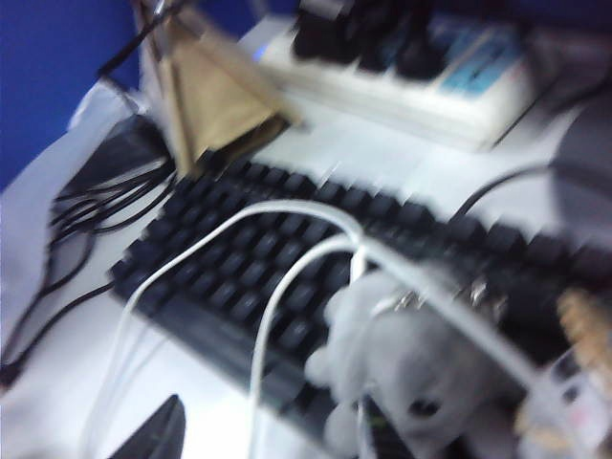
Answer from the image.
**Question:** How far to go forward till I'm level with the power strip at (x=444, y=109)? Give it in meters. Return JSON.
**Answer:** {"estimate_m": 0.243}

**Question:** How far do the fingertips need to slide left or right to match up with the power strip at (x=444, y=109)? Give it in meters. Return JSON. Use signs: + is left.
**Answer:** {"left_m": -0.097}

